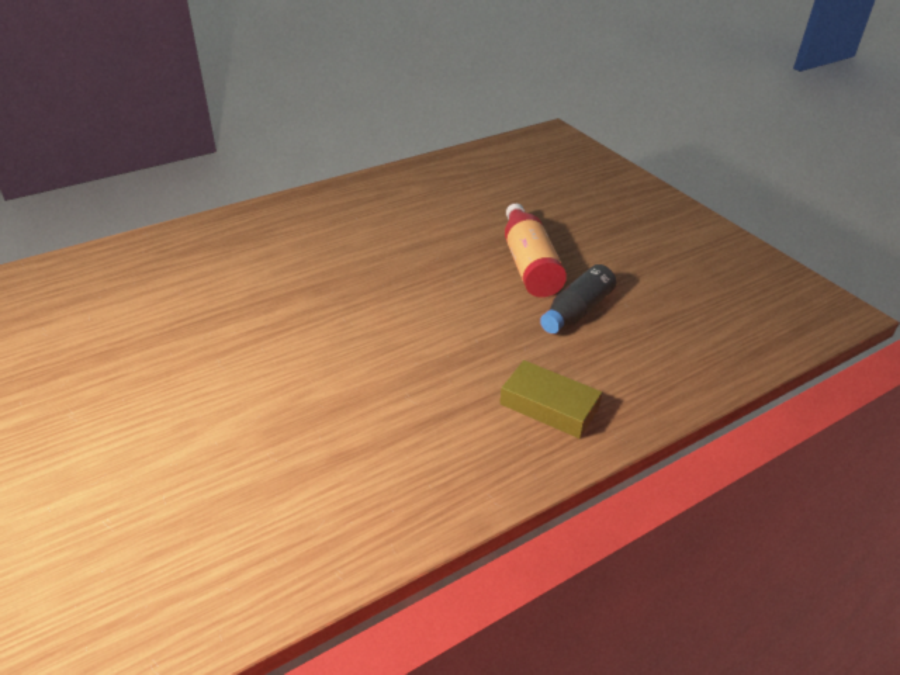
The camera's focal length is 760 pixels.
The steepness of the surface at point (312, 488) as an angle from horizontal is 0°.
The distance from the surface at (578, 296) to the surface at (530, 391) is 19.6 cm.
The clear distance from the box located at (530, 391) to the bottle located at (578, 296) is 9.0 cm.
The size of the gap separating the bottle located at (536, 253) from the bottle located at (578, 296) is 1.2 cm.
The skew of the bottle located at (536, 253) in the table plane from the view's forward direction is 11°.
